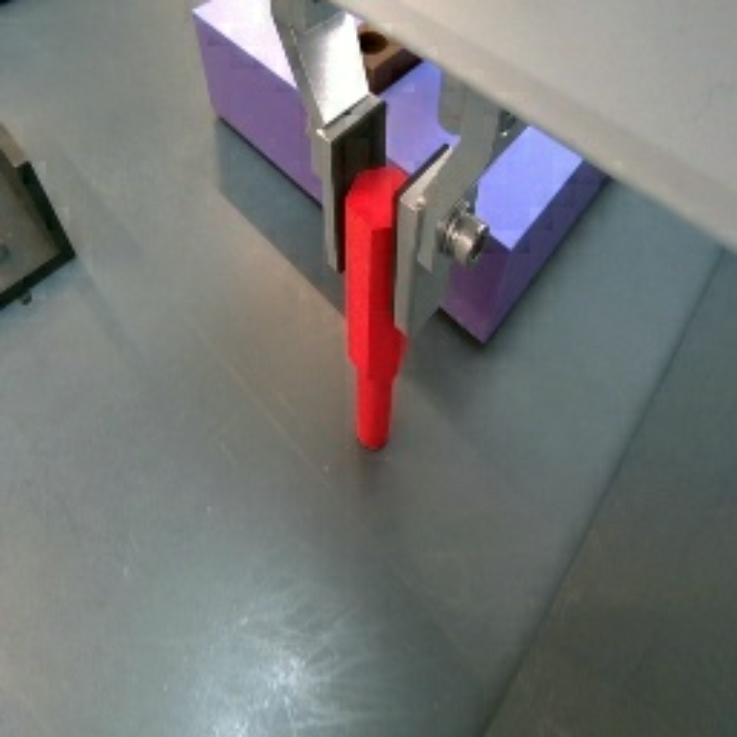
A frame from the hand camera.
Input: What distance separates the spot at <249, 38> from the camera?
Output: 10.2 inches.
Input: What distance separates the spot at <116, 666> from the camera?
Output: 6.5 inches.
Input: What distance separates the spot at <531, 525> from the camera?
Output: 7.5 inches.
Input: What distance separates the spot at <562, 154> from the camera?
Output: 8.5 inches.
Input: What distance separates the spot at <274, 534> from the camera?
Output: 7.4 inches.
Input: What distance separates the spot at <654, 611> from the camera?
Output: 5.7 inches.
